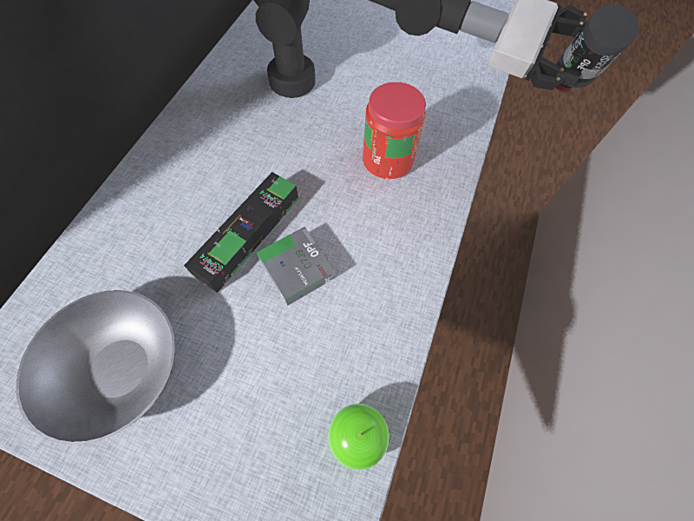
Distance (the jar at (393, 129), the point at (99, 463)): 553 mm
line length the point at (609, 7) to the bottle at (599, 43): 52 mm
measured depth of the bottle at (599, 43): 488 mm
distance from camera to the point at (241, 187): 616 mm
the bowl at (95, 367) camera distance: 487 mm
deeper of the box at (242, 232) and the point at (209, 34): the point at (209, 34)
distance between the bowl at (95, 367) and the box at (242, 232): 253 mm
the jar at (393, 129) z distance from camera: 529 mm
